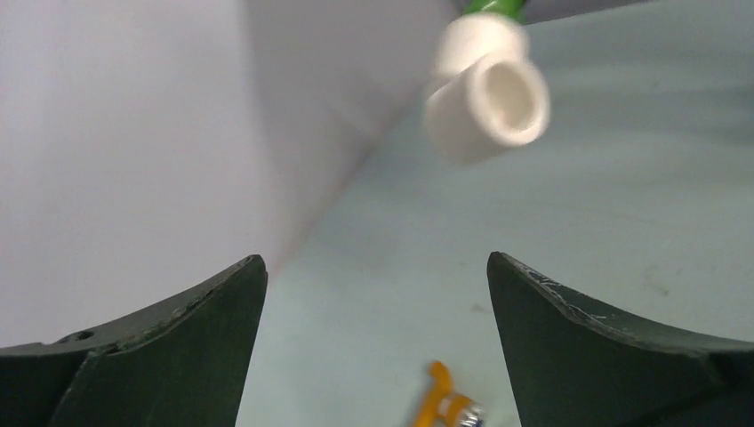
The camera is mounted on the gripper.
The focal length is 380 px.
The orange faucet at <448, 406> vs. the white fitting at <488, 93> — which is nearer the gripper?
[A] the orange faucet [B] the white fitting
[B]

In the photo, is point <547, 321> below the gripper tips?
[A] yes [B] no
[A]

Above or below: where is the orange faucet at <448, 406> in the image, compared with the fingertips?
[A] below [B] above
[A]

